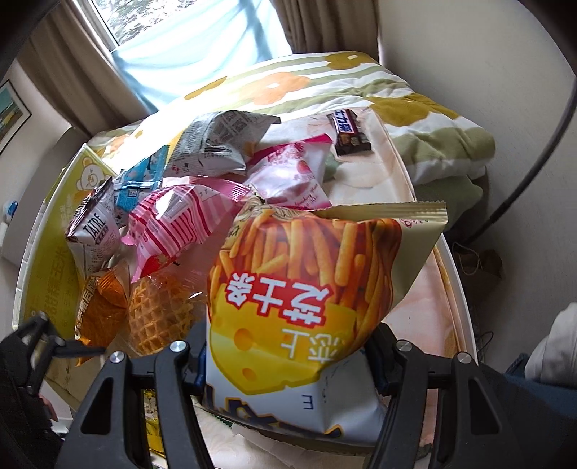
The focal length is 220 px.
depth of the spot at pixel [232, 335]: 65 millimeters
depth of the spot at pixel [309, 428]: 51 millimeters
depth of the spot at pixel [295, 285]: 64 millimeters
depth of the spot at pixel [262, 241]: 74 millimeters
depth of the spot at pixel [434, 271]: 128 millimeters
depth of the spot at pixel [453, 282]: 108 millimeters
